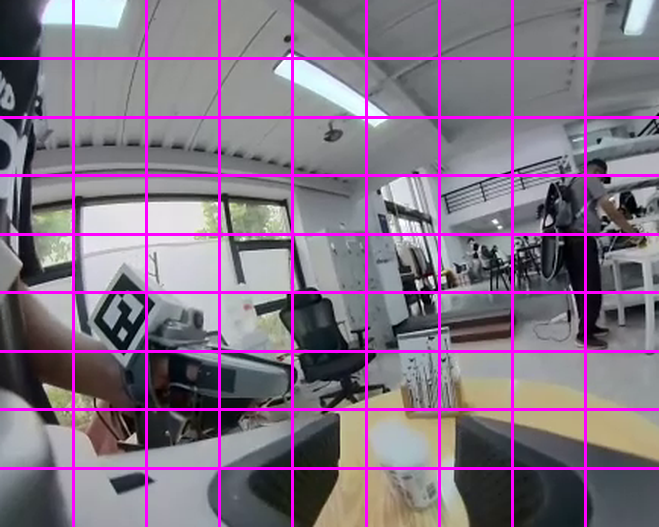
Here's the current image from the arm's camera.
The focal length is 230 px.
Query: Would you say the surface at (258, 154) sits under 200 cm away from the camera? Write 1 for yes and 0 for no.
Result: 0
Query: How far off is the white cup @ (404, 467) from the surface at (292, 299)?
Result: 210 cm
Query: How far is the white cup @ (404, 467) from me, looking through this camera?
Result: 15 cm
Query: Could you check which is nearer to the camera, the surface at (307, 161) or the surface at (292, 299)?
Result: the surface at (292, 299)
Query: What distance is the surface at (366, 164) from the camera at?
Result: 369 cm
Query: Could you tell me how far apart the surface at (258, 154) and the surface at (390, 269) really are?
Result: 257 cm
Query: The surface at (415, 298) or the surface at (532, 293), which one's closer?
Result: the surface at (532, 293)
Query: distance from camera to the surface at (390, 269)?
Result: 374 cm
